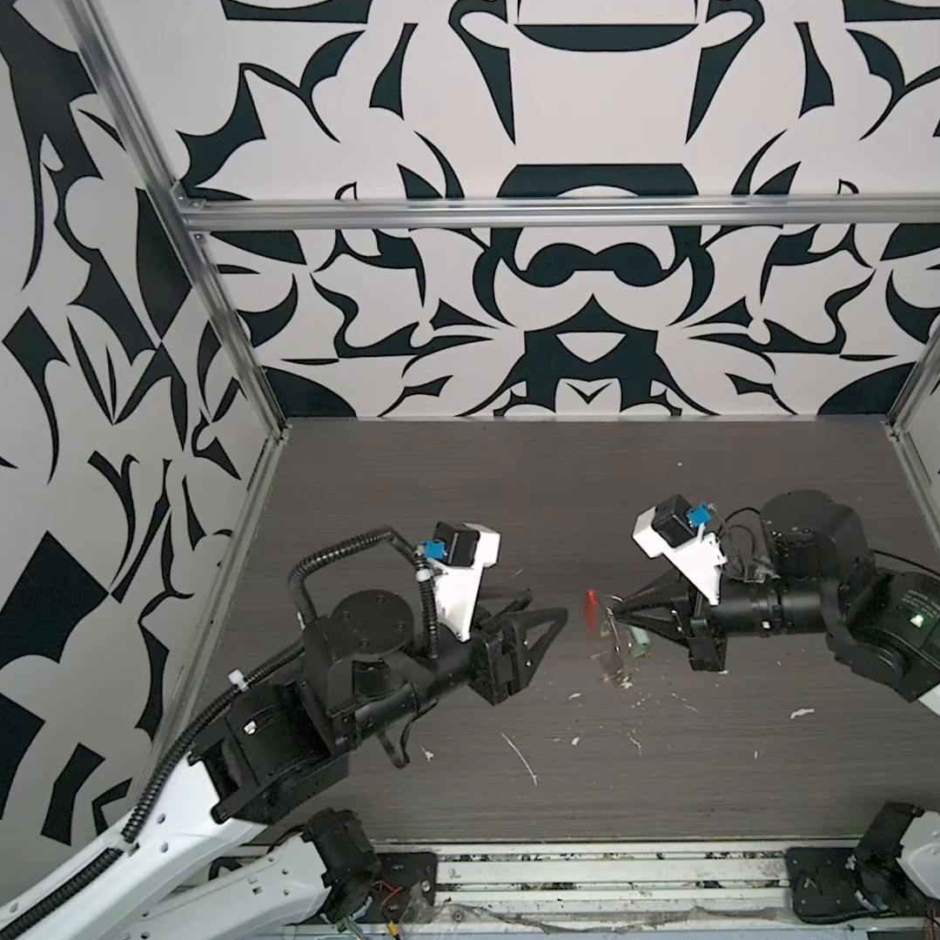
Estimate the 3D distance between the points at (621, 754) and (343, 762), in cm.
46.8
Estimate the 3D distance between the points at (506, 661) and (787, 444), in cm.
90.5
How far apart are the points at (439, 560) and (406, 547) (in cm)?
3.0
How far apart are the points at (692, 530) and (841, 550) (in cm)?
11.2
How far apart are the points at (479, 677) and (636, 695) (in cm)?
41.3
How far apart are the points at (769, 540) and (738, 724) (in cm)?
45.9
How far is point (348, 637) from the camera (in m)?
0.442
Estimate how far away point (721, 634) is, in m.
0.567
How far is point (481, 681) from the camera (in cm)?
54.6
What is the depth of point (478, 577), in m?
0.537
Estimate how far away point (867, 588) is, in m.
0.511
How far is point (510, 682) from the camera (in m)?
0.551
